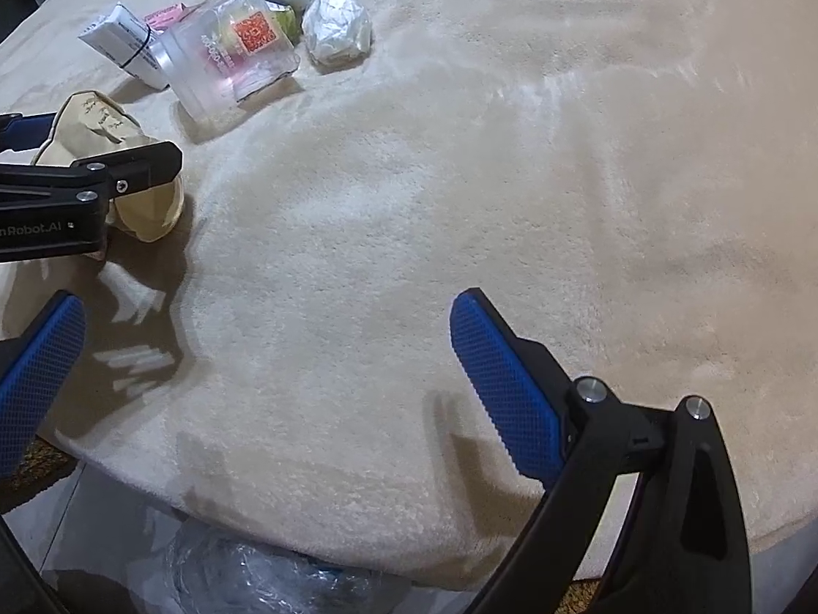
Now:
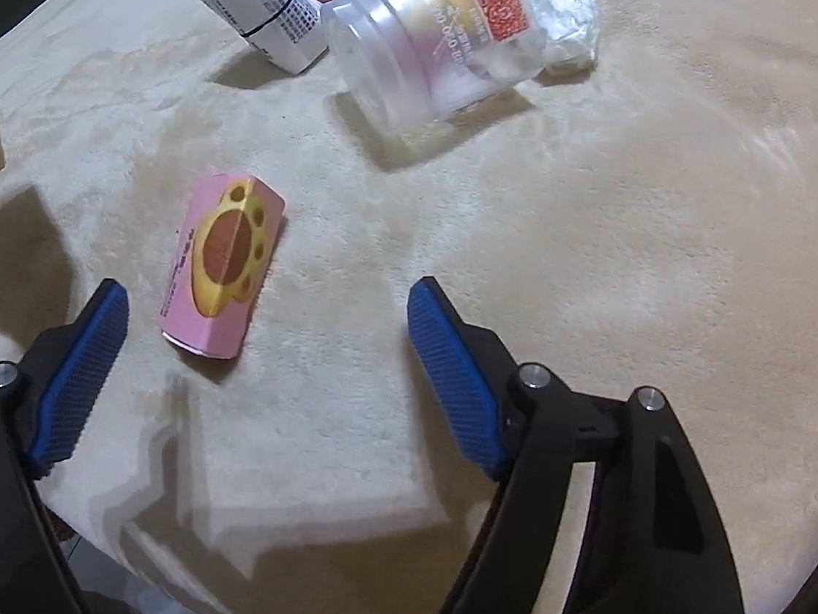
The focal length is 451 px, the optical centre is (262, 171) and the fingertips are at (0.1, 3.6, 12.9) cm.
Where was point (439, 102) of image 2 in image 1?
[217, 97]
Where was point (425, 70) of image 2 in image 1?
[203, 78]
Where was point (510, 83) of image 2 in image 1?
[280, 76]
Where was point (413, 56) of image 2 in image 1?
[193, 70]
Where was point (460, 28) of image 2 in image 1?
[222, 47]
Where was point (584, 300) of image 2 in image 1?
[300, 205]
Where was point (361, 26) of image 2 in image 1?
[162, 57]
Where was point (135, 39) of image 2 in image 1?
[61, 74]
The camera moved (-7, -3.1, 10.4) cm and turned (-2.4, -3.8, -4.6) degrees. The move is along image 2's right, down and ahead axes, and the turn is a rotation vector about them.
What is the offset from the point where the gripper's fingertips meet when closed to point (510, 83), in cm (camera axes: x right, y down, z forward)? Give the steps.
In image 1: (280, 76)
Lens distortion: too large to triangulate
Estimated depth ≈ 15.6 cm
Right of the camera ≈ 9.8 cm
Down from the camera ≈ -3.5 cm
From the fingertips = (right, down, depth) - fingertips = (9.8, -3.5, 15.6) - (0.1, 3.6, 12.9) = (9.7, -7.1, 2.7) cm
Between the fingers? no
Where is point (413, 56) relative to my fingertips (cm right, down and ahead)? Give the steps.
In image 1: (193, 70)
Lens distortion: too large to triangulate
Estimated depth ≈ 14.3 cm
Right of the camera ≈ 5.1 cm
Down from the camera ≈ -3.9 cm
From the fingertips = (right, down, depth) - fingertips = (5.1, -3.9, 14.3) - (0.1, 3.6, 12.9) = (5.0, -7.5, 1.4) cm
Between the fingers? no
